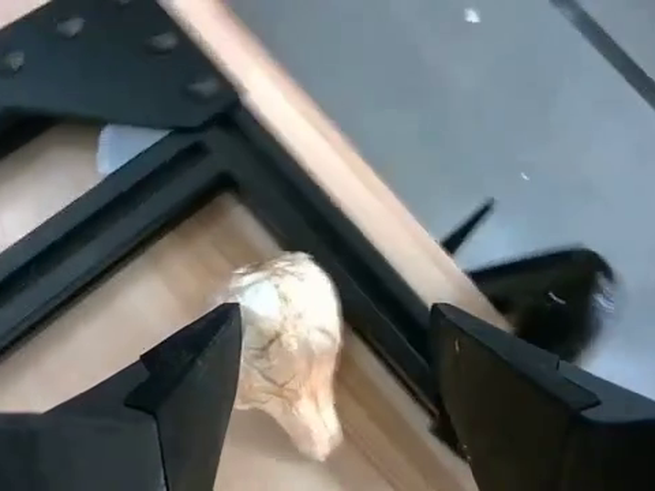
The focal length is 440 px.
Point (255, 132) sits 0.154 meters from the camera.
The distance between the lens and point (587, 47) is 1.492 meters.
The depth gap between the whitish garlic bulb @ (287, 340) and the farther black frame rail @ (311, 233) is 0.030 meters.
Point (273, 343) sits 0.121 meters from the camera.
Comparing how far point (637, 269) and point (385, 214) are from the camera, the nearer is point (385, 214).
